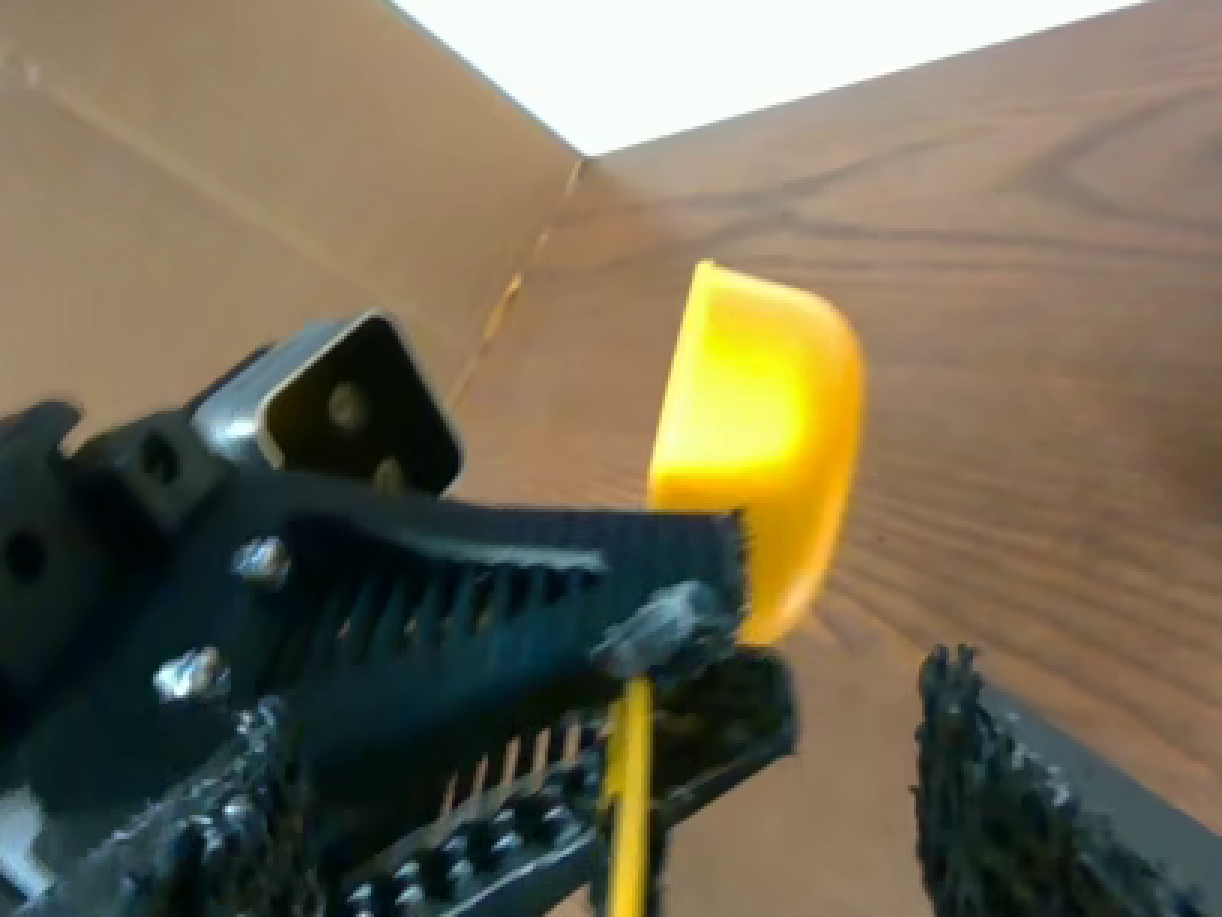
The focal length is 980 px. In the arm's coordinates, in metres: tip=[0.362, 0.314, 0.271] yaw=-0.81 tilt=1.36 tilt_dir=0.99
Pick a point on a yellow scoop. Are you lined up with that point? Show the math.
Yellow scoop: pixel (759, 421)
Where the gripper would land, going straight down: (606, 802)
Offset right in the picture: about 0.016 m
Offset up in the picture: about 0.058 m
Picture right, in the arm's axes = (cos(yaw), sin(yaw)) = (cos(-0.81), sin(-0.81)) = (0.689, -0.724)
Picture up, in the arm's axes = (-sin(yaw), cos(yaw)) = (0.724, 0.689)
Move = offset right * picture right + offset up * picture up = 0.016 * (0.689, -0.724) + 0.058 * (0.724, 0.689) = (0.053, 0.028) m
New position = tip + move = (0.362, 0.314) + (0.053, 0.028) = (0.415, 0.342) m
Length of the move = sqrt(0.053^2 + 0.028^2) = 0.060 m
Lined up (within 0.02 m)? 0.060 >= 0.02, so no
